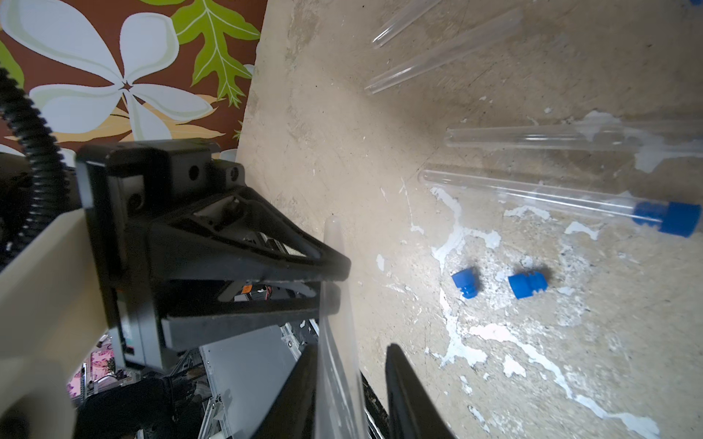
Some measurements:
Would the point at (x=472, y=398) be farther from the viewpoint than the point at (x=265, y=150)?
no

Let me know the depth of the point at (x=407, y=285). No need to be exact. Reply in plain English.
It's 0.26 m away.

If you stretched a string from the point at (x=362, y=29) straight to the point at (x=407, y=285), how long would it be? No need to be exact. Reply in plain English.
approx 0.28 m

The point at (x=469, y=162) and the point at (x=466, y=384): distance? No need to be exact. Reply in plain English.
Around 0.18 m, point to point.

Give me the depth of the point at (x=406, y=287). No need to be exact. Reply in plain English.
It's 0.26 m away.

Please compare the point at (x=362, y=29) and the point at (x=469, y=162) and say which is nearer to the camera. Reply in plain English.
The point at (x=469, y=162) is closest.

